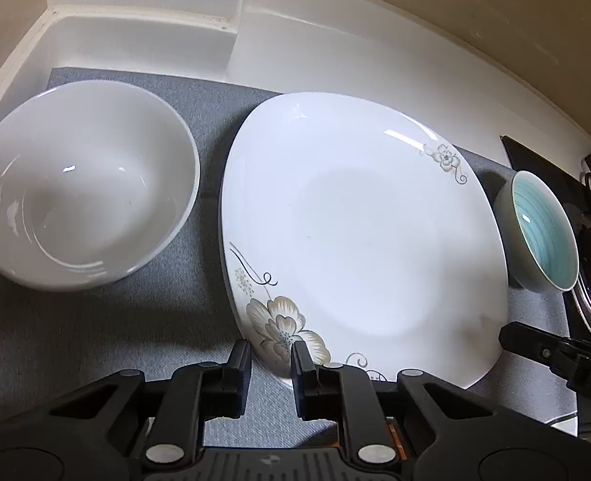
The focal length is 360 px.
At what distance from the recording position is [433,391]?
85mm

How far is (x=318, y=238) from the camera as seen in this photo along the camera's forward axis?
0.222 m

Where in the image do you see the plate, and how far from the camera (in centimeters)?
(362,241), 23.5 centimeters

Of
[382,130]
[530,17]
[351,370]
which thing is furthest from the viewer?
[530,17]

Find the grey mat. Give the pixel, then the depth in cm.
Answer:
(93, 342), 15.3 cm

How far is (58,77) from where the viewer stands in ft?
0.644

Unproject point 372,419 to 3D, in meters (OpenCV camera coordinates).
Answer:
(0.017, 0.039, 0.071)

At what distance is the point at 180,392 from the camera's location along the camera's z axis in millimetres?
80

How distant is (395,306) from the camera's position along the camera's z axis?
225 mm

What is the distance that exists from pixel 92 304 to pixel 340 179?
17.4cm

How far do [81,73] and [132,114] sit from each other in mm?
96

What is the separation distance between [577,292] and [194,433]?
45.8cm

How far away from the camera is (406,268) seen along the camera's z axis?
24.0 centimetres

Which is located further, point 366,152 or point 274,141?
point 366,152

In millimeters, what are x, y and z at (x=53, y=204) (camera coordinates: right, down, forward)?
(-132, -22, 167)

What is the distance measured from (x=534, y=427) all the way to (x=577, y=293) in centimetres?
40.5

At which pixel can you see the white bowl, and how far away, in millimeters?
(83, 193), 177 millimeters

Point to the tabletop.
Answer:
(324,53)

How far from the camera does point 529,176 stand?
0.293 metres

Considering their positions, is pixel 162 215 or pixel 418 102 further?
pixel 418 102

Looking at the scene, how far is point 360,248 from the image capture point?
23.2cm
